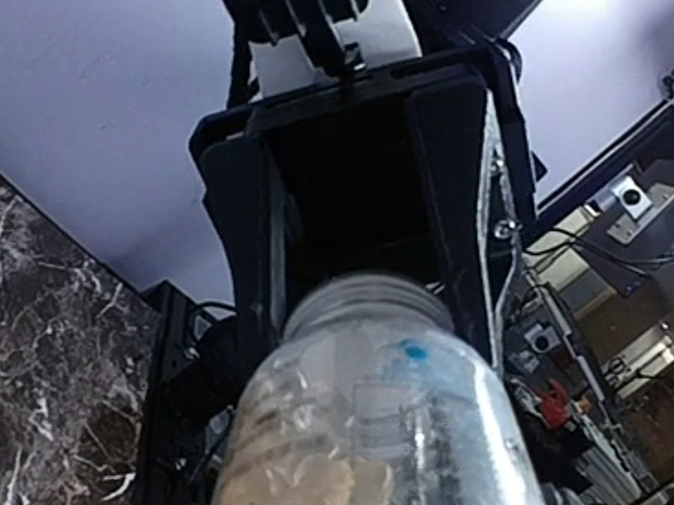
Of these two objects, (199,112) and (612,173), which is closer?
(199,112)

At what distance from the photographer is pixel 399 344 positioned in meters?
0.10

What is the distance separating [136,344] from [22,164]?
27.8cm

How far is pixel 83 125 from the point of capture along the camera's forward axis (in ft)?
2.39

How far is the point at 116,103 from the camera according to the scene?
0.72 metres

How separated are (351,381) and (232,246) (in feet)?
0.23

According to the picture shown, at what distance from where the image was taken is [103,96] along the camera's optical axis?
0.71 metres

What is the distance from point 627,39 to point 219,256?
0.63m

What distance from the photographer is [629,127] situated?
0.83 meters

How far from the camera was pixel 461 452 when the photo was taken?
7.8 cm

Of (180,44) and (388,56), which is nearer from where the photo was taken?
(388,56)

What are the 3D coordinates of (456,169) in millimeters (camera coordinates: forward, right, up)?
(147, 28, 20)

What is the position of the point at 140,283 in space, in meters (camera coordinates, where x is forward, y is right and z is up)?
(0.855, -0.274, -0.046)

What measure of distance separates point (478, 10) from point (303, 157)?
0.10 m

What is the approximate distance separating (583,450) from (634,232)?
3412 millimetres

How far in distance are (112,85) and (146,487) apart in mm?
457

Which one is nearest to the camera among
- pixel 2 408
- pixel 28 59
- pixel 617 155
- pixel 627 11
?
pixel 2 408

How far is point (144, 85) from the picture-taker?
0.71 metres

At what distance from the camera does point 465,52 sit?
17.8cm

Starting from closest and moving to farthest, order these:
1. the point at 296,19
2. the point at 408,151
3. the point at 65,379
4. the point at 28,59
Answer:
the point at 296,19 < the point at 408,151 < the point at 65,379 < the point at 28,59

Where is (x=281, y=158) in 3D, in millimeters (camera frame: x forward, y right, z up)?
(179, -16, 27)

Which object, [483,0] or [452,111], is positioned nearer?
[452,111]

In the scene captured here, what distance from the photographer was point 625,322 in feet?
18.02
